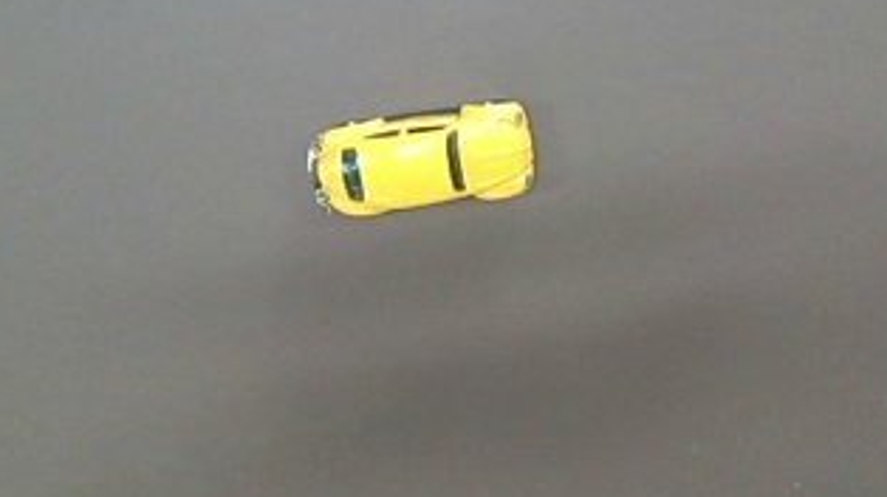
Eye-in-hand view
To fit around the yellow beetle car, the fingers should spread 1.8 in.
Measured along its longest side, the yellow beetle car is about 4.2 in.
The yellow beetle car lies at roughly 20.4 in from the camera.
